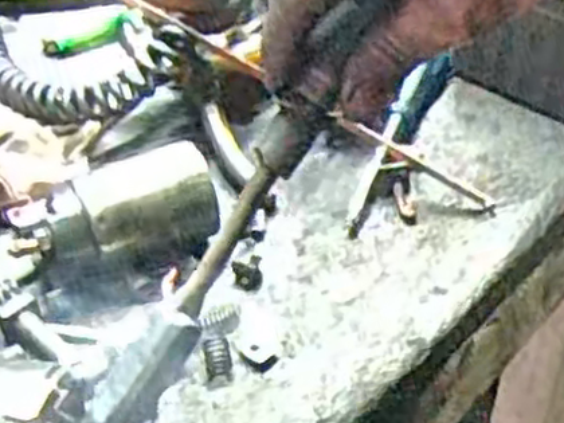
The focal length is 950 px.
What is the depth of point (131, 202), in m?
0.489
